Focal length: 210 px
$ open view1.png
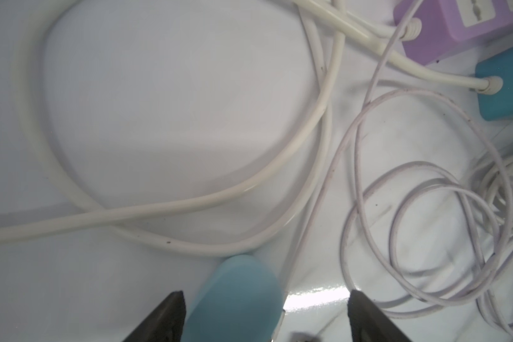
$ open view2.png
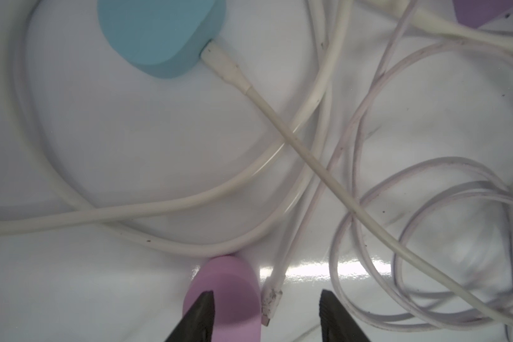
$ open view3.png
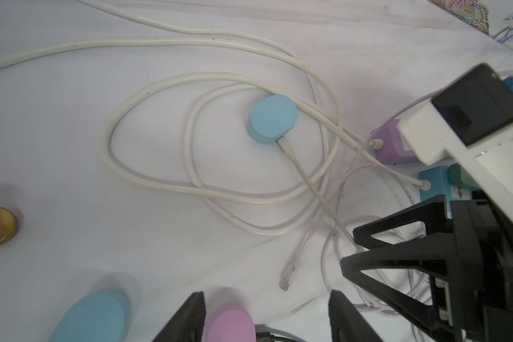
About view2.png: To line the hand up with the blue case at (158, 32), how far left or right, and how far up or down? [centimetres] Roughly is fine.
To face the blue case at (158, 32) head-on, the hand should translate 4 cm to the left and 10 cm up.
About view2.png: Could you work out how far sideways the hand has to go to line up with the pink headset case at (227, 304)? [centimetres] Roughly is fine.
Laterally, the pink headset case at (227, 304) lies away from the gripper tips by 2 cm to the left.
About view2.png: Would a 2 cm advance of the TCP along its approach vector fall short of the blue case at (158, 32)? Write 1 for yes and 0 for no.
1
